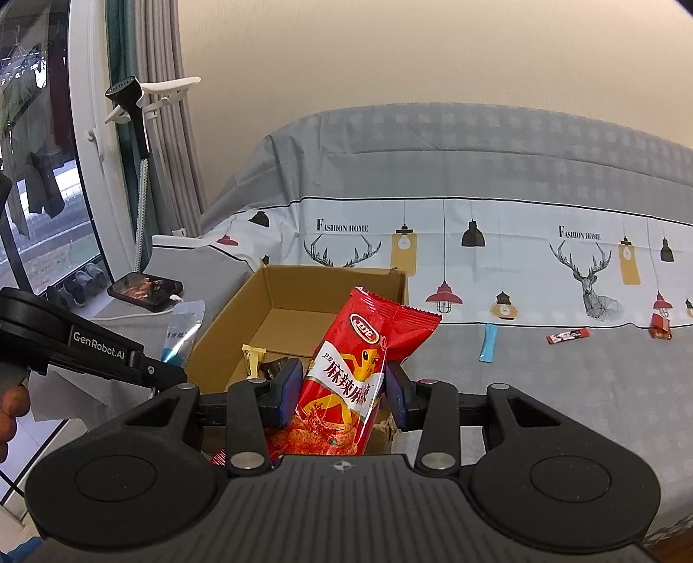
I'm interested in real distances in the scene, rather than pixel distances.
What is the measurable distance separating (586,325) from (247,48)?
126.8cm

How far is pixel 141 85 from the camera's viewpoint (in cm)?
62.1

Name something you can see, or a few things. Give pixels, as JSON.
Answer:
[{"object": "tiny red pack", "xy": [660, 326]}]

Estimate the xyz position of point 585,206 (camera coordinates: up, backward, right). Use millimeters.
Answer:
(211, -629, 608)

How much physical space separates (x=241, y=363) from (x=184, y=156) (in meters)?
0.888

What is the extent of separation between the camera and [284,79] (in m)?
0.868

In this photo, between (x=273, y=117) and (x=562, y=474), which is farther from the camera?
(x=273, y=117)

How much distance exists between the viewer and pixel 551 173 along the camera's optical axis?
0.649 metres

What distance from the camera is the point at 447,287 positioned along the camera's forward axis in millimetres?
689

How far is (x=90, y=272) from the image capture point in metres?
2.037

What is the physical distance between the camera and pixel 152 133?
75.4cm

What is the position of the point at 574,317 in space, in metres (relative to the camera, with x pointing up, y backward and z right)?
(-0.059, -0.572, 0.500)

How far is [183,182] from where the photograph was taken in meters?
1.029

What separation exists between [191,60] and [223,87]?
213 mm

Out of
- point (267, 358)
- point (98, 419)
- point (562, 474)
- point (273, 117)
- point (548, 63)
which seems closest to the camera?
point (562, 474)

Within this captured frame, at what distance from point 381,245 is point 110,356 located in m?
0.687

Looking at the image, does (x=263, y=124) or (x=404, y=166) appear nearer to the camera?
(x=404, y=166)

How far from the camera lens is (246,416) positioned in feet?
0.246
